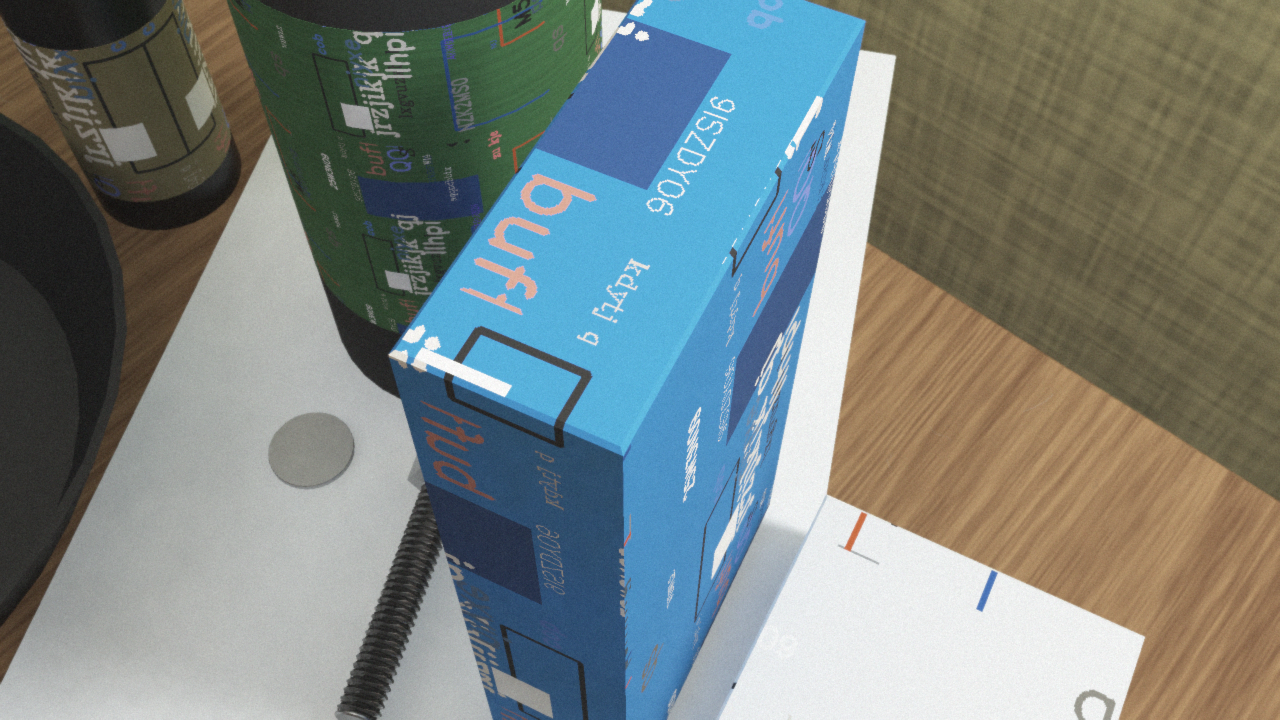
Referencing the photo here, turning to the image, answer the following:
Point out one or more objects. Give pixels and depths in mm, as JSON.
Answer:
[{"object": "coin", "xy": [311, 450], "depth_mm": 393}]

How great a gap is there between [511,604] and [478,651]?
0.136 ft

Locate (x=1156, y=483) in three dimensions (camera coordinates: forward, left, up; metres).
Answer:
(0.393, -0.154, -0.037)

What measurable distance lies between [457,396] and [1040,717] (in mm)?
202

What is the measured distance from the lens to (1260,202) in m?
0.58

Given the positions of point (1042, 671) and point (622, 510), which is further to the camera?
point (1042, 671)

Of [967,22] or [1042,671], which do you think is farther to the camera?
[967,22]

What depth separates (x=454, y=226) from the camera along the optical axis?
1.074ft

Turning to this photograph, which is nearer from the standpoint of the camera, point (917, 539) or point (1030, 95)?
point (917, 539)

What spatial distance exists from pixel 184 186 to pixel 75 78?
0.06m

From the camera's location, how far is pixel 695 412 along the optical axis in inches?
8.65

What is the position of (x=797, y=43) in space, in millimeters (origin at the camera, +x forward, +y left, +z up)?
(224, -27, 54)

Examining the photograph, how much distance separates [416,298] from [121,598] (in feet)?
0.40

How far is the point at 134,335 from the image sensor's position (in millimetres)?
420

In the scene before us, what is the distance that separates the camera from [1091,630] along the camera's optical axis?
13.30 inches

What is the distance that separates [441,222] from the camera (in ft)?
1.07

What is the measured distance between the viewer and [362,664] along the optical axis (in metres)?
0.35

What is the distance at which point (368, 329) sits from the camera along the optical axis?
37.7 centimetres
